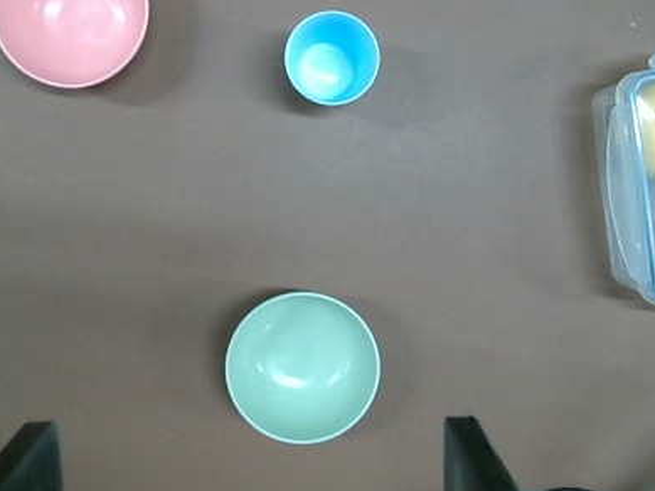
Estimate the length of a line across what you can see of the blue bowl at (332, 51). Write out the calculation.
Actual span ≈ 8.8 cm
Opposite edges: (332, 10), (332, 105)
Apparent span = 105 - 10 = 95 px
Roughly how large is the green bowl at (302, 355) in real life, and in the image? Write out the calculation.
Actual span ≈ 13.8 cm
Opposite edges: (226, 368), (379, 368)
Apparent span = 379 - 226 = 153 px
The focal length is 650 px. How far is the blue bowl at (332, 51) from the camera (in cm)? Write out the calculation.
Depth = focal length × actual span / apparent span = 650 × 8.8 / 95 = 60.2 cm
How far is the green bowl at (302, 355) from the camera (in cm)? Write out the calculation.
Depth = focal length × actual span / apparent span = 650 × 13.8 / 153 = 58.6 cm
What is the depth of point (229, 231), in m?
0.614
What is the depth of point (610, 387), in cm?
62.5
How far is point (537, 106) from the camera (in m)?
0.612
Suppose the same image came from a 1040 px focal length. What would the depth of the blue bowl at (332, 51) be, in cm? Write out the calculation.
Depth = focal length × actual span / apparent span = 1040 × 8.8 / 95 = 96.3 cm
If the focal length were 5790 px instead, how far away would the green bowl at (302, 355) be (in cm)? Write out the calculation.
Depth = focal length × actual span / apparent span = 5790 × 13.8 / 153 = 522.2 cm
